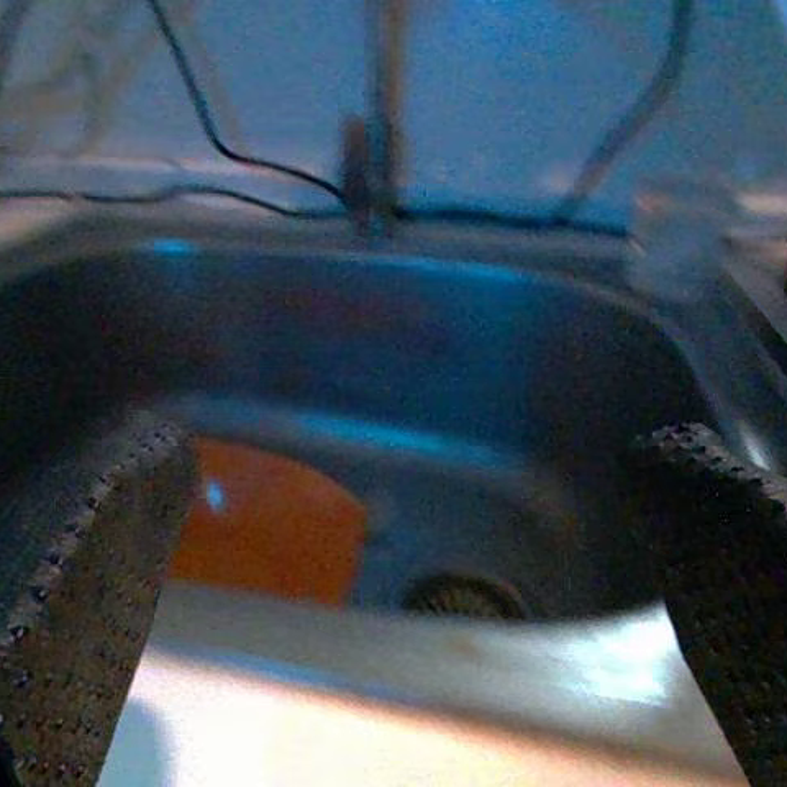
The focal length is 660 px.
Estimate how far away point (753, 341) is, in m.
0.38
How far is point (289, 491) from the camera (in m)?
0.45
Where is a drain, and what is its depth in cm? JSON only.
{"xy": [454, 594], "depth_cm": 46.2}
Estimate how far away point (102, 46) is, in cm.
57.2
